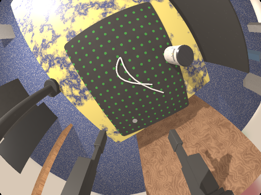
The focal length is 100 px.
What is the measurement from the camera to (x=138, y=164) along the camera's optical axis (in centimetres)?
181.8

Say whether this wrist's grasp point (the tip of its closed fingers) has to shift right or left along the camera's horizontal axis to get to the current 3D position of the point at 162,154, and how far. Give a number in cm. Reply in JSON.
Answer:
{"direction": "right", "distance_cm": 20.3}

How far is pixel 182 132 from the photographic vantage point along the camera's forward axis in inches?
24.36

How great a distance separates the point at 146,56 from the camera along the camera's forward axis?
36.9cm

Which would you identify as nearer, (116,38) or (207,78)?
(116,38)

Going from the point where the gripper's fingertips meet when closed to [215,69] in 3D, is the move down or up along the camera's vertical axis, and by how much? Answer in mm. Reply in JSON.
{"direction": "up", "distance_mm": 470}

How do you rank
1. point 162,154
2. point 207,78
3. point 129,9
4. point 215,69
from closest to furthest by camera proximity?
point 129,9 → point 207,78 → point 162,154 → point 215,69

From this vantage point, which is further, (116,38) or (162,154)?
(162,154)

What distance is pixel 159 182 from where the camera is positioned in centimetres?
42.7

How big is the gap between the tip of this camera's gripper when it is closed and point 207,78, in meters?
0.52

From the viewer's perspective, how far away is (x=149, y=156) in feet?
2.09

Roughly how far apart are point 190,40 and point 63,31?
21.93 inches

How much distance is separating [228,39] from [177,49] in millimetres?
376

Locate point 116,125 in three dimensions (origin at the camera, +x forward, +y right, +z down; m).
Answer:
(0.490, -0.068, 0.140)

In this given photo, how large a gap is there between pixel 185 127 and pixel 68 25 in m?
0.90

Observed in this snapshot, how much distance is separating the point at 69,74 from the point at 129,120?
0.35m

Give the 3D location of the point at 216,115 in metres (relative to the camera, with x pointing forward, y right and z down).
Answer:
(0.502, 0.585, 0.123)

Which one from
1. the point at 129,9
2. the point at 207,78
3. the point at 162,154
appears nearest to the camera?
the point at 129,9

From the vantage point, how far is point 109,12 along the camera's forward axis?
0.931 ft

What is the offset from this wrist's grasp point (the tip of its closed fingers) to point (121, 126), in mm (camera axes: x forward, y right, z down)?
(363, -56, 96)

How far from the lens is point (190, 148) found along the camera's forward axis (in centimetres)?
48.3

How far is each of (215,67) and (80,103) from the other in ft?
5.54

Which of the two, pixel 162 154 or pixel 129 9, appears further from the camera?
pixel 162 154

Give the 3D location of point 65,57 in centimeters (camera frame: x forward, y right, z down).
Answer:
(34.0, -27.7, -16.9)

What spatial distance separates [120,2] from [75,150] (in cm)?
211.8

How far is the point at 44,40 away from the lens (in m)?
0.29

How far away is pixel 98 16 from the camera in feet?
0.95
